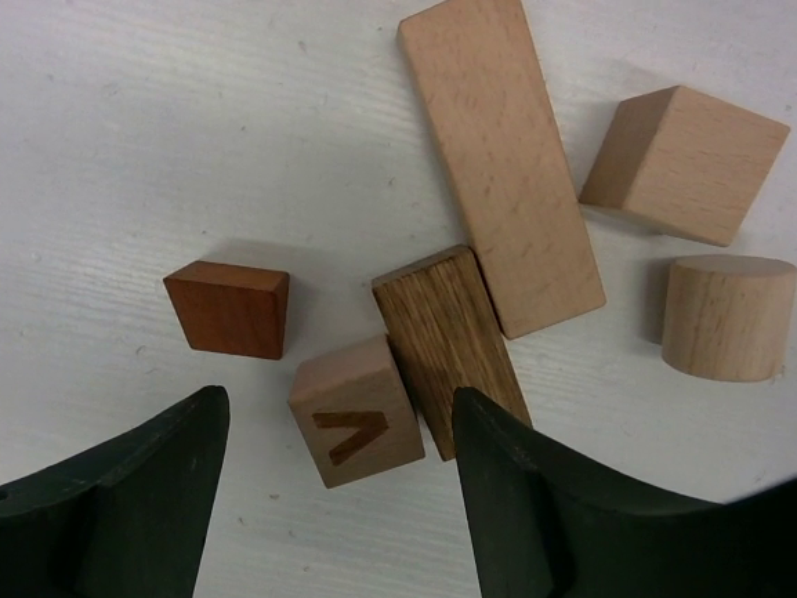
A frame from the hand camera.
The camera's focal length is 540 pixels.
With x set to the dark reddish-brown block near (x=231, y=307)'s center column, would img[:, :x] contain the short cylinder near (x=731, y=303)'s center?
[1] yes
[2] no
2

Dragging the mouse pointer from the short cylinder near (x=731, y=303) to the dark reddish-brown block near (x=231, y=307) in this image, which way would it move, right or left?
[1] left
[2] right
1

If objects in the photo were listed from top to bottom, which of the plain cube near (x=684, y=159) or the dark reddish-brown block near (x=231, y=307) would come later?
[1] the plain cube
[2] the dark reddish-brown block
2

